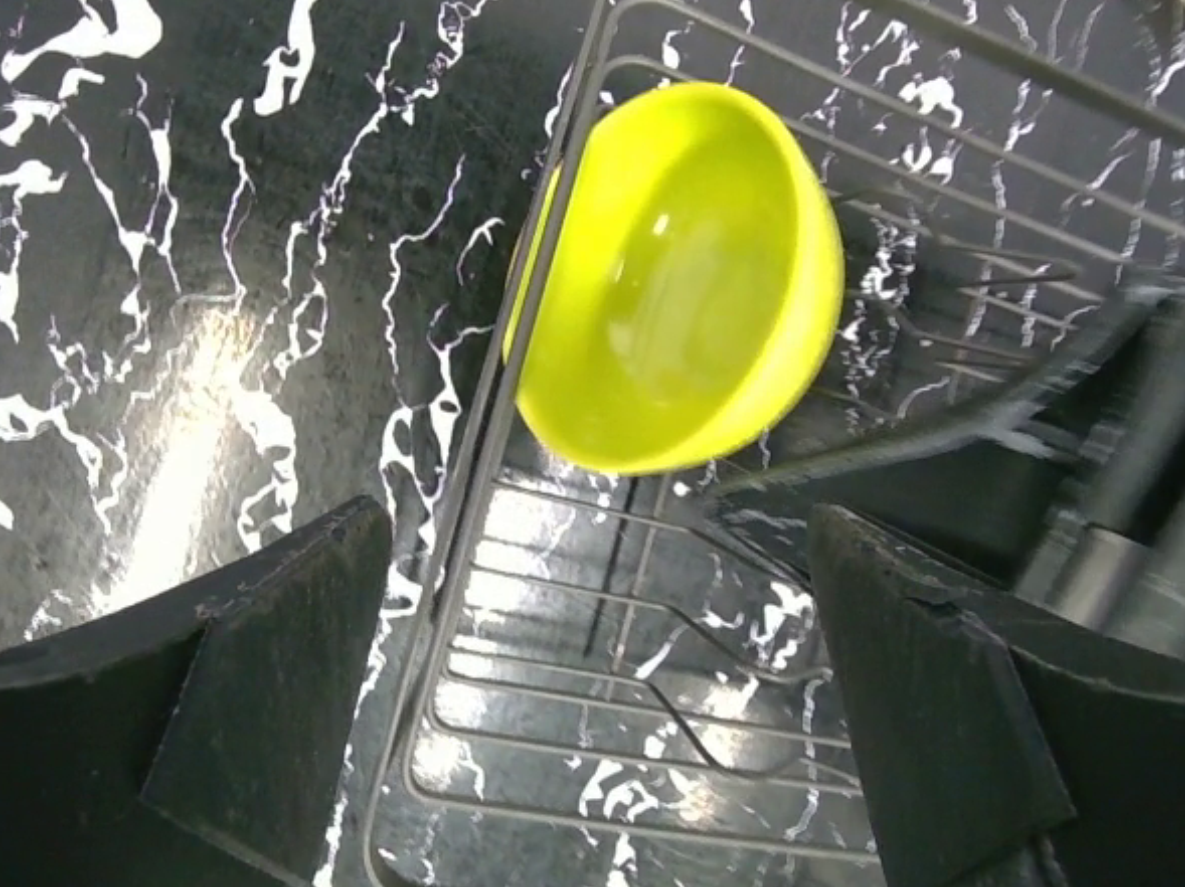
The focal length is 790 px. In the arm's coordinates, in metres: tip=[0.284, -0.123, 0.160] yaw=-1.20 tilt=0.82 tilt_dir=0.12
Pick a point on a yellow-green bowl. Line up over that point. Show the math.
Yellow-green bowl: at (693, 296)
Where the gripper would land: (503, 439)
Gap right in the picture ≈ 0.049 m
Gap up in the picture ≈ 0.050 m
Picture right, in the arm's axes = (cos(yaw), sin(yaw)) = (cos(-1.20), sin(-1.20)) = (0.362, -0.932)
Picture up, in the arm's axes = (-sin(yaw), cos(yaw)) = (0.932, 0.362)
Move = gap right × picture right + gap up × picture up = 0.049 × (0.362, -0.932) + 0.050 × (0.932, 0.362) = (0.064, -0.028) m
New position = tip + move = (0.284, -0.123) + (0.064, -0.028) = (0.348, -0.151) m
Distance to move = √(0.064² + (-0.028)²) = 0.070 m
Lined up before moving (within 0.02 m)? 0.070 ≥ 0.02, so no
